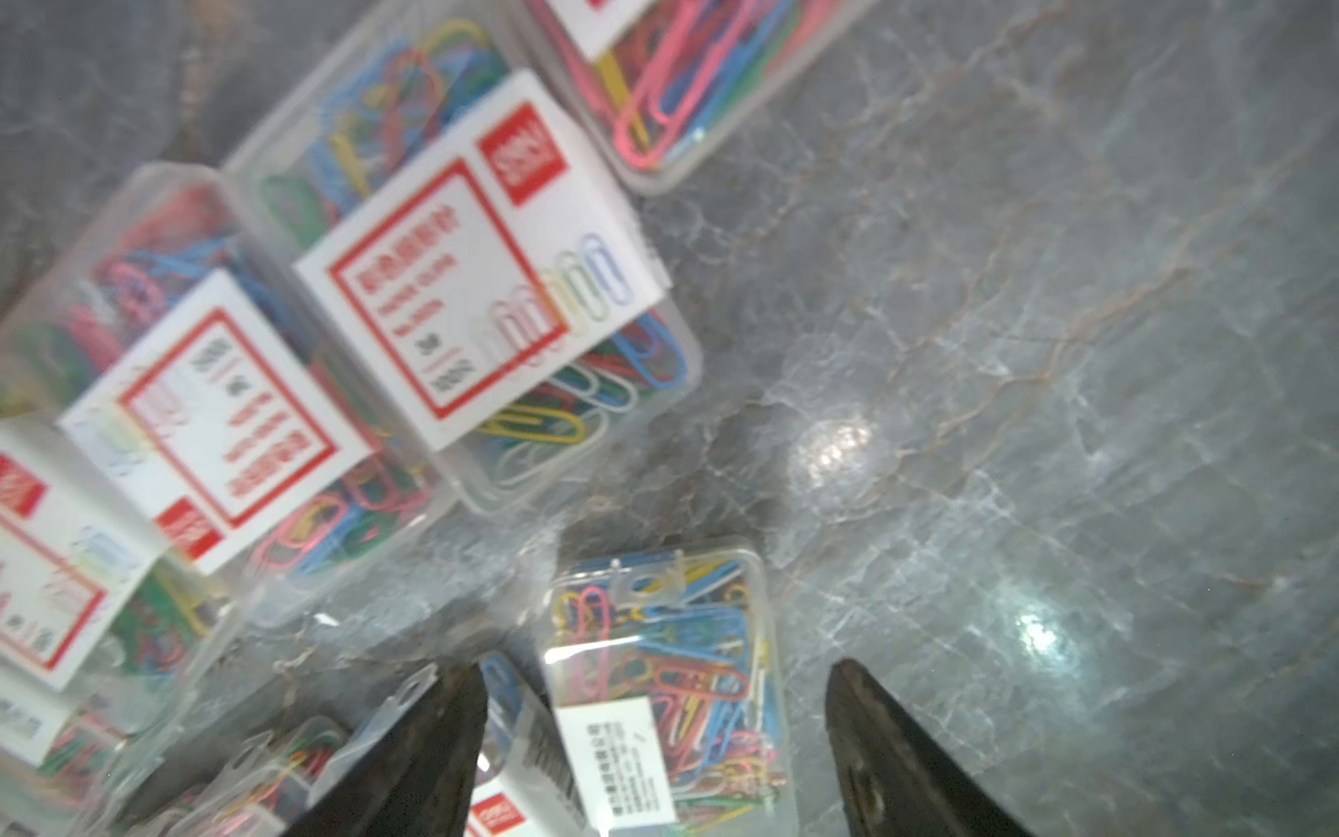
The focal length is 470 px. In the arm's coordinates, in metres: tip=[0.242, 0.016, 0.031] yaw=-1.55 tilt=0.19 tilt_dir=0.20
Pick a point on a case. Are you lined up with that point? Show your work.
Case: at (662, 637)
Spot straight below the gripper: (659, 662)
Error right in the picture ≈ 0.001 m
Error up in the picture ≈ 0.004 m
Picture right, in the arm's axes = (cos(yaw), sin(yaw)) = (cos(-1.55), sin(-1.55)) = (0.021, -1.000)
Picture up, in the arm's axes = (-sin(yaw), cos(yaw)) = (1.000, 0.021)
Move = error right * picture right + error up * picture up = 0.001 * (0.021, -1.000) + 0.004 * (1.000, 0.021) = (0.004, -0.001) m
New position = tip + move = (0.242, 0.016) + (0.004, -0.001) = (0.246, 0.015) m
Length of the move = sqrt(0.004^2 + (-0.001)^2) = 0.004 m
Lined up (within 0.02 m)? 0.004 < 0.02, so yes
